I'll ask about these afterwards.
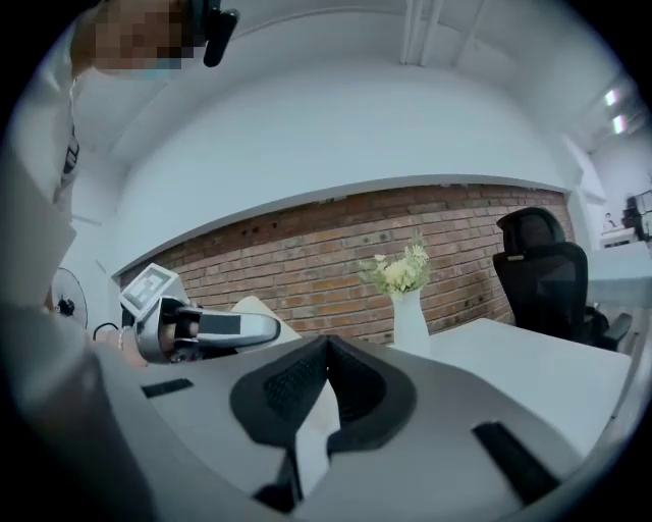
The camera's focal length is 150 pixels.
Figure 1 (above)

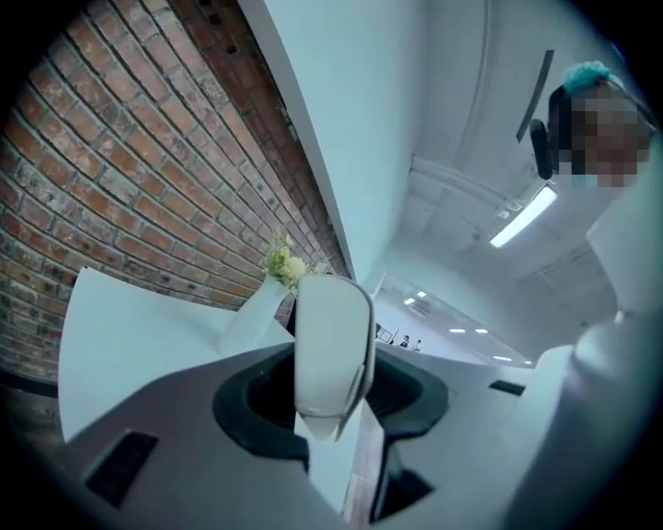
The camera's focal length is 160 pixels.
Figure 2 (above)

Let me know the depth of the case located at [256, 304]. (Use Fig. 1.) Somewhere near 0.168 m.
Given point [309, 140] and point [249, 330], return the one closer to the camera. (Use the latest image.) That would be point [249, 330].
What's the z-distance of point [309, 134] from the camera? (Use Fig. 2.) Looks like 0.468 m.
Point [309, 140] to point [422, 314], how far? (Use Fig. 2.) roughly 6.836 m
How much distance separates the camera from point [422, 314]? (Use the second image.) Approximately 5.660 m.
